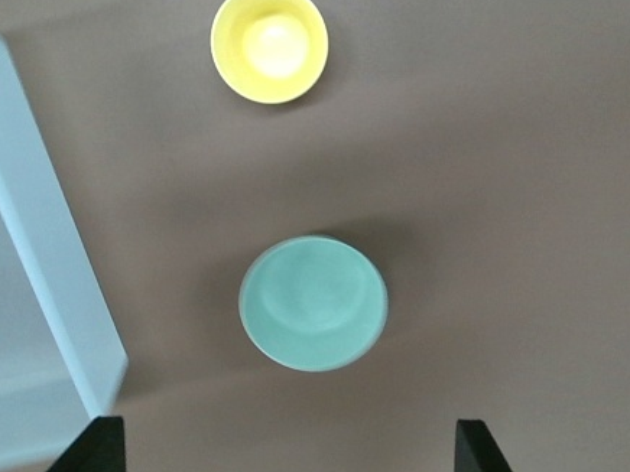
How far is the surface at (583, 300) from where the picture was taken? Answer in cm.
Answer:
51.6 cm
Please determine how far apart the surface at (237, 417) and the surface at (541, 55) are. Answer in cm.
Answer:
42.7 cm
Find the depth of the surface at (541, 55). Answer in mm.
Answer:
438 mm
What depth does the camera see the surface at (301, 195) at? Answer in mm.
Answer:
476 mm
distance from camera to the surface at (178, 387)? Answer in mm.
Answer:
537 mm
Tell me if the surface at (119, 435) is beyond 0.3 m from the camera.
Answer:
no
